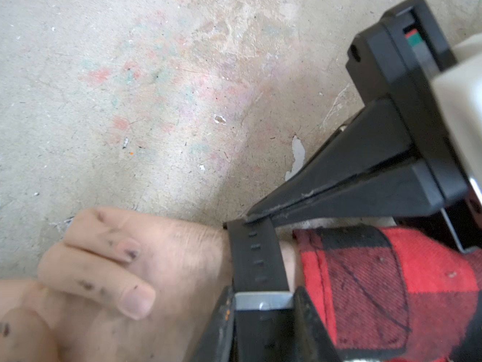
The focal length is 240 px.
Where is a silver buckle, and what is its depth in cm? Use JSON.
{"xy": [262, 301], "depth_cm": 8.9}
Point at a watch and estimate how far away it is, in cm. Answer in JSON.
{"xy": [259, 258], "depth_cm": 10.3}
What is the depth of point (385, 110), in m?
0.095
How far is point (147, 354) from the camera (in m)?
0.097
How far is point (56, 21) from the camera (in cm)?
21.1
